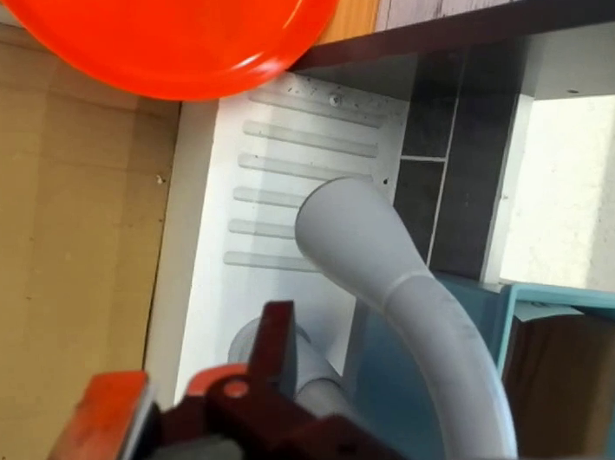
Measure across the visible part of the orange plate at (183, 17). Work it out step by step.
Actual size: about 14.8 cm
Edge pixels: (18, 19), (330, 19)
Size in pixels = 330 - 18 = 312 px
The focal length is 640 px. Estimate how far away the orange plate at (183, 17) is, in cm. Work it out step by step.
Depth = focal length * actual size / size in pixels = 640 * 14.8 / 312 = 30.4 cm
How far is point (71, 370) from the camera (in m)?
0.417
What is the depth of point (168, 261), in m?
0.411
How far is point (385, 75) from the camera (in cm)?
31.8
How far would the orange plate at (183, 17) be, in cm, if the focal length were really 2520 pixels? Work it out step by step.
Depth = focal length * actual size / size in pixels = 2520 * 14.8 / 312 = 119.5 cm
